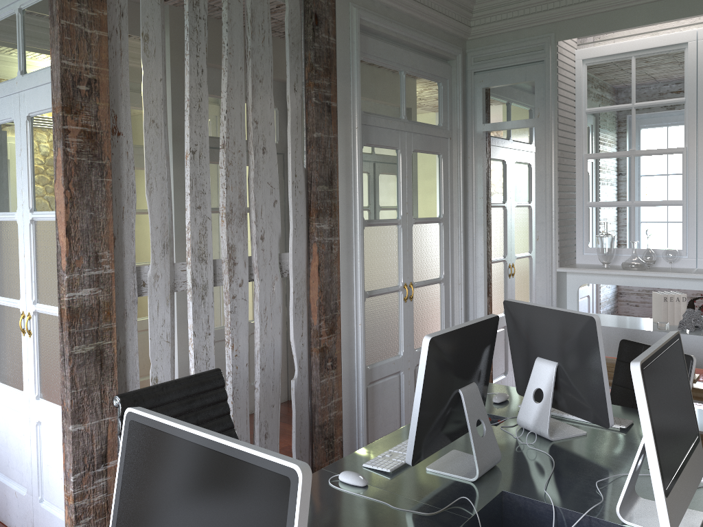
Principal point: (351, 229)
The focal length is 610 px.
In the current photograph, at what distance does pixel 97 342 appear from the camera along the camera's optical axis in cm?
217

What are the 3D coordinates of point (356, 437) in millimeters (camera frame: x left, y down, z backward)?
(-28, 1142, -3337)

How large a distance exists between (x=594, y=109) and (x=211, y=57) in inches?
106

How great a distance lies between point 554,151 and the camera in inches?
154

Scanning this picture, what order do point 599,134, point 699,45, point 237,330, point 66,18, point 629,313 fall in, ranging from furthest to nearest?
point 629,313
point 599,134
point 699,45
point 237,330
point 66,18

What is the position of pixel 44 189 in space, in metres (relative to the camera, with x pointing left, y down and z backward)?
(1.40, -0.18, -2.78)

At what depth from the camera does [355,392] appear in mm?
3326

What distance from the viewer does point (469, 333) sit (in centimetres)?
200

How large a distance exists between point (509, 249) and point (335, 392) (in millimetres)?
2363

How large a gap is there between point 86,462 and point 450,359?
52.3 inches

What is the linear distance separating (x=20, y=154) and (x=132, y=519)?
2.28 metres

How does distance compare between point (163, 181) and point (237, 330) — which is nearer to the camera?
point (163, 181)

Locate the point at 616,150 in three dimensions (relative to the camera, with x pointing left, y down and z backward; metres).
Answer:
(-1.75, -0.52, -4.03)

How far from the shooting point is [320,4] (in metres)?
3.08

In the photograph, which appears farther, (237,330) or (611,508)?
(237,330)

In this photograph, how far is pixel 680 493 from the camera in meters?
1.56

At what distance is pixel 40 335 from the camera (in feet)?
9.36

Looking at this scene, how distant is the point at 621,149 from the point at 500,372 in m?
1.98

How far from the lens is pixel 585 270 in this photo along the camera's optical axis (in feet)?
12.6

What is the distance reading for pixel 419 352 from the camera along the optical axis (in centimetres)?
392

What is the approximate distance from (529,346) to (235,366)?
4.17 ft

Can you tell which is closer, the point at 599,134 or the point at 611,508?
the point at 611,508

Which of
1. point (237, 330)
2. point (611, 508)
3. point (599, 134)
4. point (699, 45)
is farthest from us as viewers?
point (599, 134)
